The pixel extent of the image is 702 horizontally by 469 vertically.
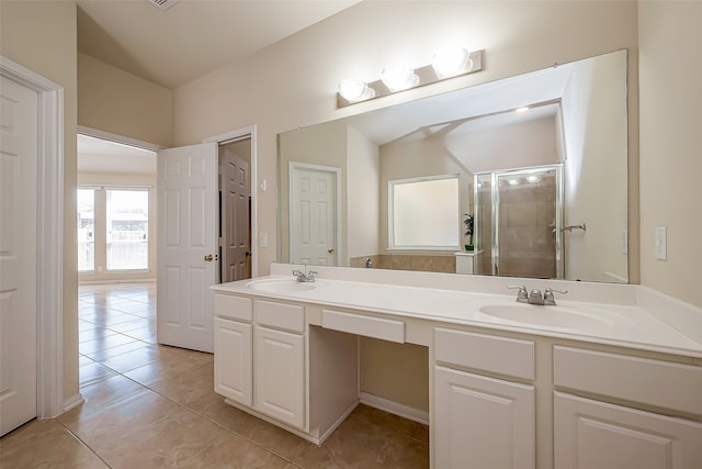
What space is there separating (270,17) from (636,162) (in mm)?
2346

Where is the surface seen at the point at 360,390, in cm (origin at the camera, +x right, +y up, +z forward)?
(6, -105, 199)

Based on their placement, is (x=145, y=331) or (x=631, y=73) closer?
(x=631, y=73)

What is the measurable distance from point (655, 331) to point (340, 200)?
1613 mm

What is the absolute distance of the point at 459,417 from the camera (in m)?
1.11

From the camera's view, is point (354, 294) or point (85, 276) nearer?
point (354, 294)

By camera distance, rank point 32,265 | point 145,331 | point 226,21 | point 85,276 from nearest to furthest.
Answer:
point 32,265 → point 226,21 → point 145,331 → point 85,276

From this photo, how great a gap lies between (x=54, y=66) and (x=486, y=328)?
2803mm

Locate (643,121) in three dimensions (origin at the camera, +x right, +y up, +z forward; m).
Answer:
(1.22, 0.47, 1.23)

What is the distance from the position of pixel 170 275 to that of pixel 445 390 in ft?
9.31

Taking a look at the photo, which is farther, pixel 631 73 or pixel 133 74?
pixel 133 74

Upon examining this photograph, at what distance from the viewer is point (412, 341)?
1.23m

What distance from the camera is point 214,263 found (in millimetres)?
2787

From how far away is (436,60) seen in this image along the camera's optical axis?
5.37 ft

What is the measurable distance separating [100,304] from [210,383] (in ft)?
12.5

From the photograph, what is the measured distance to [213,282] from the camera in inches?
109

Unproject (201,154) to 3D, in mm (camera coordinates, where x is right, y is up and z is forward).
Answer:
(-1424, 762, 2812)

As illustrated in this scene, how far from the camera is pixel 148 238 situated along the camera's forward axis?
6.96 meters

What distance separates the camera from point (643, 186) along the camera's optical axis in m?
1.24

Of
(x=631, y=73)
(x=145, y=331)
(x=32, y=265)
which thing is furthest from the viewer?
(x=145, y=331)

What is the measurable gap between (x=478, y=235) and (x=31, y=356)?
2680mm

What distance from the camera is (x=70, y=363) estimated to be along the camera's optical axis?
1.94 meters

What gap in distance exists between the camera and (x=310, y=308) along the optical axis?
1.49 meters
